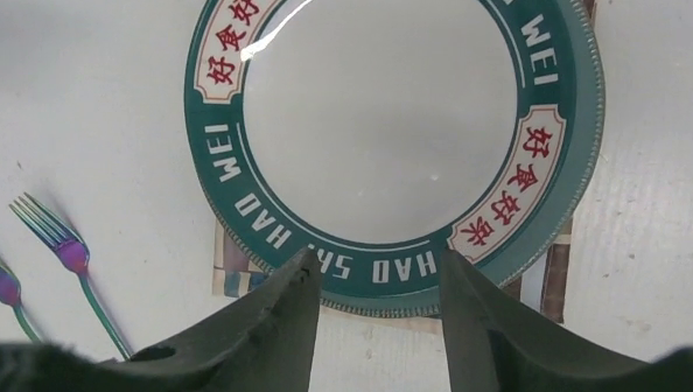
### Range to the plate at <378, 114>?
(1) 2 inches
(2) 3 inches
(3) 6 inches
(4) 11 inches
4

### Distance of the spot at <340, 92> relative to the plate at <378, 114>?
1 inch

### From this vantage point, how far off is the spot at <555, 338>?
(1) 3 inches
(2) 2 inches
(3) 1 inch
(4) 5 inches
1

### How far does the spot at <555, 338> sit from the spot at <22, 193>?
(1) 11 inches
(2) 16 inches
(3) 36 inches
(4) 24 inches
2

